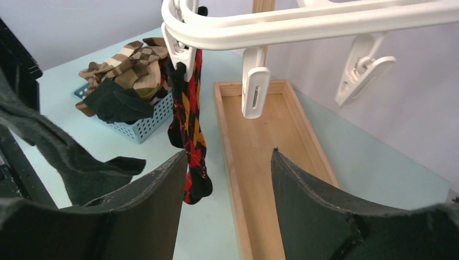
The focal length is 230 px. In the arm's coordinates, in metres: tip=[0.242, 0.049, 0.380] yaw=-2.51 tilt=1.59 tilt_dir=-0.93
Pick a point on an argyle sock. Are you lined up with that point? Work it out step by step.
Argyle sock: pixel (185, 89)
Going straight down, the gripper lands: below the picture
Offset right in the picture ≈ -0.039 m
Offset up in the picture ≈ 0.082 m
Picture right, in the arm's axes = (cos(yaw), sin(yaw)) = (cos(-2.51), sin(-2.51)) = (-0.807, -0.590)
Picture up, in the arm's axes = (-sin(yaw), cos(yaw)) = (0.590, -0.807)
Move = offset right × picture right + offset up × picture up = -0.039 × (-0.807, -0.590) + 0.082 × (0.590, -0.807) = (0.080, -0.043) m
Goal = tip + move = (0.242, 0.049) + (0.080, -0.043) = (0.322, 0.006) m
Length of the move = √(0.080² + (-0.043)²) = 0.091 m
Lined up (within 0.02 m)? 0.091 ≥ 0.02, so no
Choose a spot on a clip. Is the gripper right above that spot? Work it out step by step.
Clip: pixel (365, 69)
Going straight down, the gripper lands: below the picture
Offset right in the picture ≈ 0.088 m
Offset up in the picture ≈ 0.048 m
Picture right, in the arm's axes = (cos(yaw), sin(yaw)) = (cos(-2.51), sin(-2.51)) = (-0.807, -0.590)
Picture up, in the arm's axes = (-sin(yaw), cos(yaw)) = (0.590, -0.807)
Move = offset right × picture right + offset up × picture up = 0.088 × (-0.807, -0.590) + 0.048 × (0.590, -0.807) = (-0.043, -0.091) m
Goal = tip + move = (0.242, 0.049) + (-0.043, -0.091) = (0.199, -0.042) m
Length of the move = √((-0.043)² + (-0.091)²) = 0.101 m
Lined up (within 0.02 m)? 0.101 ≥ 0.02, so no
